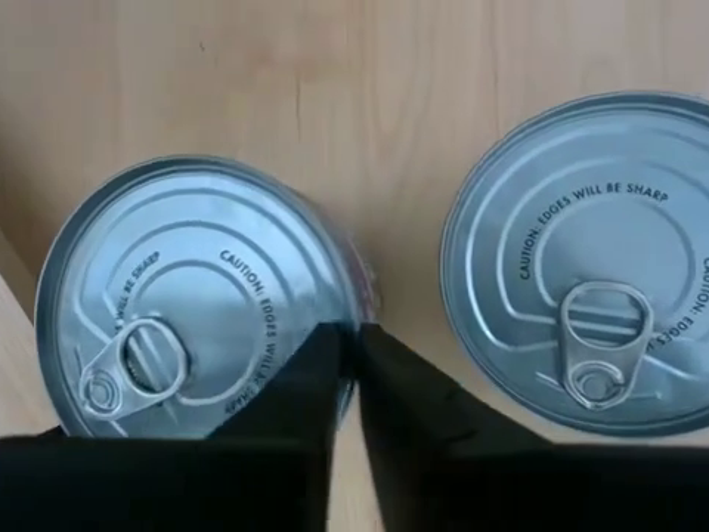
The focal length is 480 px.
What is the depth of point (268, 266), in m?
0.11
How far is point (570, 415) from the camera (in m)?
0.12
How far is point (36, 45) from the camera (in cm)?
19.6
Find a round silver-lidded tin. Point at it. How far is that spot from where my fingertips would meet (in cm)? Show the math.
Where the fingertips would meet: at (342, 354), depth: about 11.0 cm
Round silver-lidded tin: at (604, 241), depth: about 11.9 cm
Forward = object depth - fingertip depth = 11.9 - 11.0 = 0.9 cm
Right of the fingertips: about 6.7 cm
Down from the fingertips: about -2.6 cm
Straight-line distance = sqrt(forward^2 + right^2 + down^2) = sqrt(0.9^2 + 6.7^2 + (-2.6)^2) = 7.2 cm
